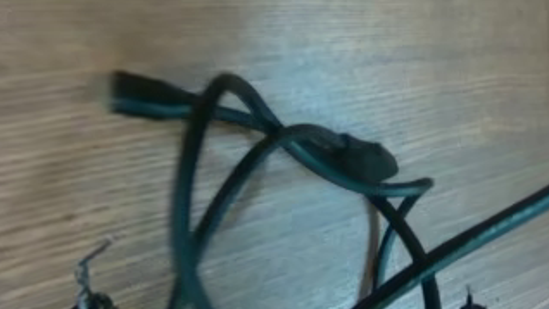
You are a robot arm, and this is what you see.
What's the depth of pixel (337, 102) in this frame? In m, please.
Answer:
0.256 metres
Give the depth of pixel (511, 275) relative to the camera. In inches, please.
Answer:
13.7 inches
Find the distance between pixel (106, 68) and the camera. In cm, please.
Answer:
19.5 centimetres
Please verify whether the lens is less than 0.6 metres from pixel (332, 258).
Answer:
Yes
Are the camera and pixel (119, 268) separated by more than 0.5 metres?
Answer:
No
